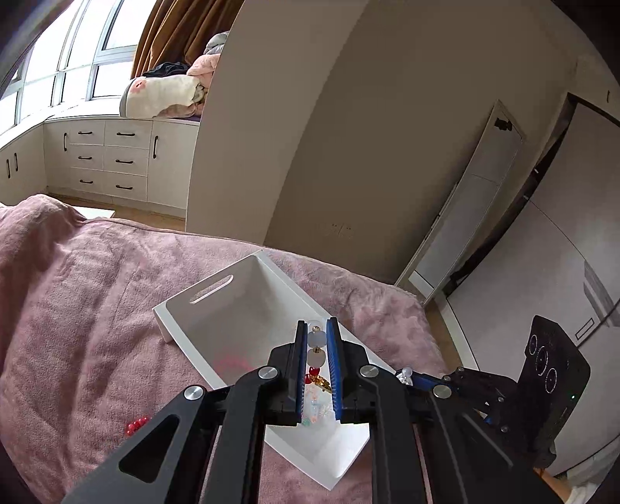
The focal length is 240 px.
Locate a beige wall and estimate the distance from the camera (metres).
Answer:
(388, 135), 0.852 metres

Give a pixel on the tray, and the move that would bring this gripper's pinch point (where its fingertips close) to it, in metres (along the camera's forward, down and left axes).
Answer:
(240, 306), offset (0.262, 0.033, 0.123)

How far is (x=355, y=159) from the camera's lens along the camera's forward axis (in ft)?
3.02

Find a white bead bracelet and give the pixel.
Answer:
(316, 342)

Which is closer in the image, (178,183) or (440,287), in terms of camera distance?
(178,183)

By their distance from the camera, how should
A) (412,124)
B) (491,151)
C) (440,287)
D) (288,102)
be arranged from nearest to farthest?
(288,102) < (412,124) < (491,151) < (440,287)

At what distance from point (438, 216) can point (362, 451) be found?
120.2 centimetres

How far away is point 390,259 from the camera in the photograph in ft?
4.51

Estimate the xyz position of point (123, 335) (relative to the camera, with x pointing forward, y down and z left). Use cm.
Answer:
(26.3, 10.3, 28.4)

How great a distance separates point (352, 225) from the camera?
1.18 meters

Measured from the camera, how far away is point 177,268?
38.3cm

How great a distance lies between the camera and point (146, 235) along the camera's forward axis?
1.364 feet

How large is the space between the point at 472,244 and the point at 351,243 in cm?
88.8

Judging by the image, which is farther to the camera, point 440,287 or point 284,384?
point 440,287

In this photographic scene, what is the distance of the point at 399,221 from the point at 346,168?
43.1 centimetres

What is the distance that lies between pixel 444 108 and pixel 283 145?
733 millimetres

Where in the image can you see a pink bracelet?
[233,362]

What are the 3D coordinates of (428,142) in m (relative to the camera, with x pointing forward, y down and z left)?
(0.879, -0.566, -0.528)

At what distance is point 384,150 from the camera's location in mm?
901

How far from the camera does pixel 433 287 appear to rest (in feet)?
4.94

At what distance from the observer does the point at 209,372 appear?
217mm
